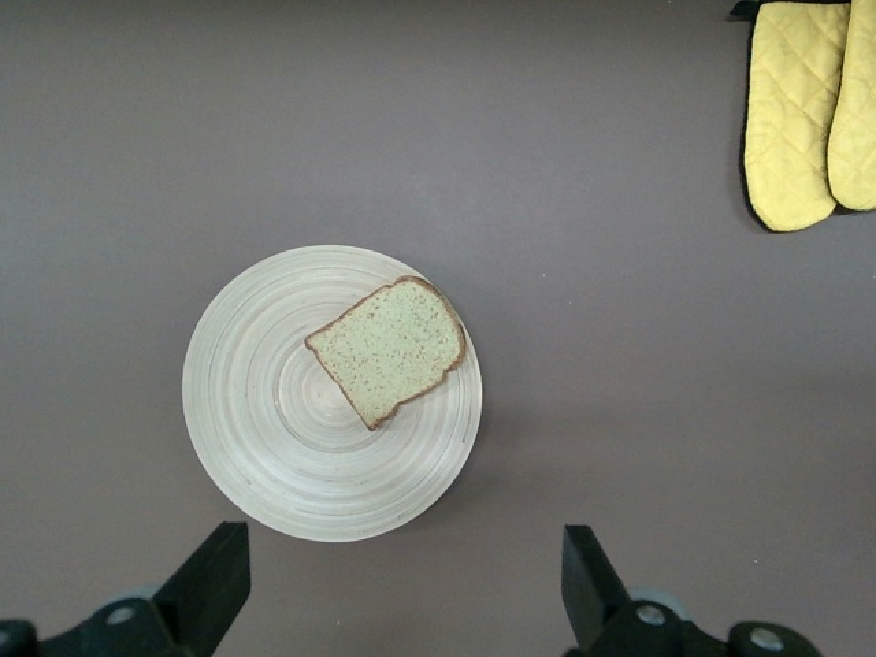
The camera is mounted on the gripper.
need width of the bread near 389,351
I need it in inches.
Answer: 5.6 inches.
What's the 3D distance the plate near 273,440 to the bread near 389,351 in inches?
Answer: 6.4 inches.
